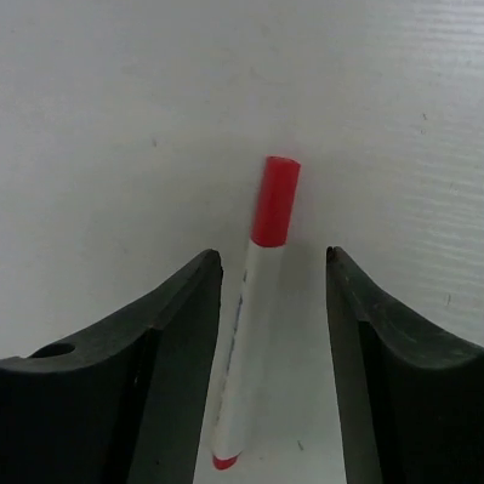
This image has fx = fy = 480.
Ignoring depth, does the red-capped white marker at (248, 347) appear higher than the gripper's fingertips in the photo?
no
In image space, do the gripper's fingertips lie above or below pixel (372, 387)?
above
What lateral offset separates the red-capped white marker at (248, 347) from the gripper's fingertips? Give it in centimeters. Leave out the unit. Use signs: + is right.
-1.1
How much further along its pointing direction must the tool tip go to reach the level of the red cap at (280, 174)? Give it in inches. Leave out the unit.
1.2
